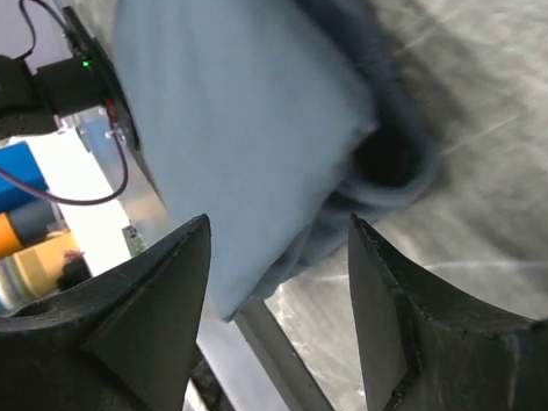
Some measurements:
1. What's the depth to the cloth at (278, 123)? Tell me briefly.
15.5 cm or so.
